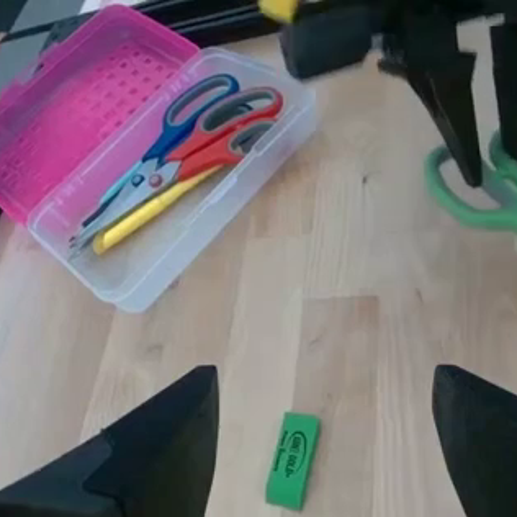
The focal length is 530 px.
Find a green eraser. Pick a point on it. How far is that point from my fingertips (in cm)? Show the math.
Where the fingertips would meet: at (329, 392), depth ≈ 11.0 cm
Green eraser: at (293, 462), depth ≈ 28.1 cm
Forward = object depth - fingertip depth = 28.1 - 11.0 = 17.1 cm
Right of the fingertips ≈ -0.3 cm
Down from the fingertips ≈ 6.7 cm
Total distance = √(forward² + right² + down²) = √(17.1² + (-0.3)² + 6.7²) = 18.4 cm
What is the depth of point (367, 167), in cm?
37.2
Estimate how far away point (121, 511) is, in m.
0.059
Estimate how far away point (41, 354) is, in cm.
38.3
